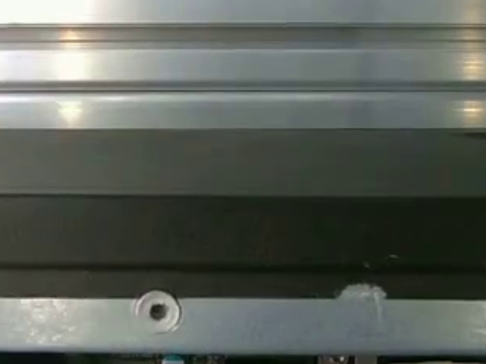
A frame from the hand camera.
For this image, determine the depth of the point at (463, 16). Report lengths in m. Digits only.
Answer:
0.245
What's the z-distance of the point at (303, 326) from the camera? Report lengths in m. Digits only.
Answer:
0.073
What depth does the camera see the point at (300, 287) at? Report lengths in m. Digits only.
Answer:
0.072
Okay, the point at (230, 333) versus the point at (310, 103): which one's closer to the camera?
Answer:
point at (230, 333)
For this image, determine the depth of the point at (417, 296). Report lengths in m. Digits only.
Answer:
0.073
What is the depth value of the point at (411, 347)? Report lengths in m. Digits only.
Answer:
0.073
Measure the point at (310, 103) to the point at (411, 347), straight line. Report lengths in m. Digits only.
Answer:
0.184
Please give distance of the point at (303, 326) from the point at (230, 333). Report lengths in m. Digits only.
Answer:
0.008
